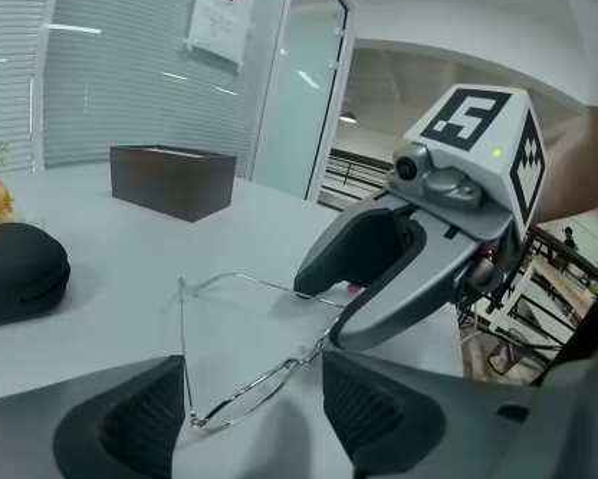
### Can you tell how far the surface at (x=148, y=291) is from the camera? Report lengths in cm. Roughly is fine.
about 16 centimetres

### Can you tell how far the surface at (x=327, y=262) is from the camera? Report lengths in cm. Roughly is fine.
about 17 centimetres

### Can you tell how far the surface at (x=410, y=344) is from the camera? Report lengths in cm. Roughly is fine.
about 19 centimetres

